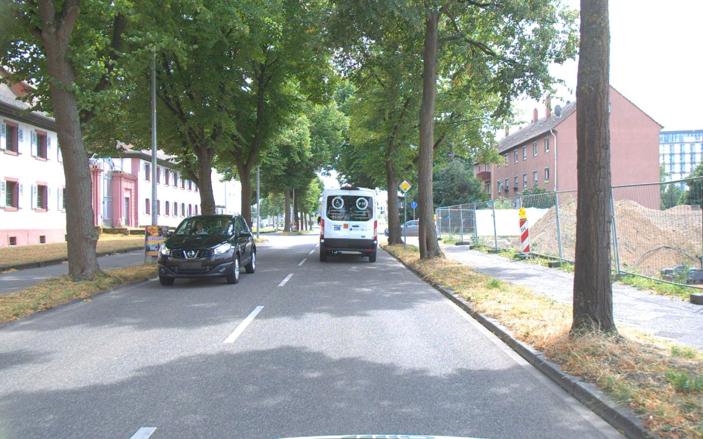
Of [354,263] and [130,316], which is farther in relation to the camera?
[354,263]

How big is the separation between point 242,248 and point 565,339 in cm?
909

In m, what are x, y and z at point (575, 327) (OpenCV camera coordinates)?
(2.40, 1.18, 6.51)

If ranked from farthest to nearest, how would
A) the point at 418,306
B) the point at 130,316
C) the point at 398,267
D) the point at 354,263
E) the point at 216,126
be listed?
the point at 216,126, the point at 354,263, the point at 398,267, the point at 418,306, the point at 130,316

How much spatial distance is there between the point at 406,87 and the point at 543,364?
60.4 ft

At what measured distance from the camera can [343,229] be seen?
19.5 metres

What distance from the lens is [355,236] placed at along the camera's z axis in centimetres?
1948

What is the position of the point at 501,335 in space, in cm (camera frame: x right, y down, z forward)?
(192, 151, 787)

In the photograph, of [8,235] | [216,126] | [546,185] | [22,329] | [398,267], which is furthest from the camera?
[546,185]

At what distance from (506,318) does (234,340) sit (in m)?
3.77

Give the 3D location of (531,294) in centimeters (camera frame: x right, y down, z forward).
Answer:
(314, 135, 1065)

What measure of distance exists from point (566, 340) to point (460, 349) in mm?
1224

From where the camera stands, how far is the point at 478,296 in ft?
32.8

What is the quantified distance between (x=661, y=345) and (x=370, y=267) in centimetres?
1322

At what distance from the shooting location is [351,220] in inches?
771

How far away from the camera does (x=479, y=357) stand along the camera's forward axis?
21.5ft

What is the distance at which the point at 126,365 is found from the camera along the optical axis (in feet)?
20.5

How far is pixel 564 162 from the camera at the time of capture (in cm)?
5327

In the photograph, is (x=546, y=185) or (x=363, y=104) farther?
(x=546, y=185)

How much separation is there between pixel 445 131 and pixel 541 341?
2495 centimetres

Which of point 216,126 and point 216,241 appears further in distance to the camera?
point 216,126

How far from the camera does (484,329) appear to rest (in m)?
8.24

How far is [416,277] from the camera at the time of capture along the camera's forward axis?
1554cm
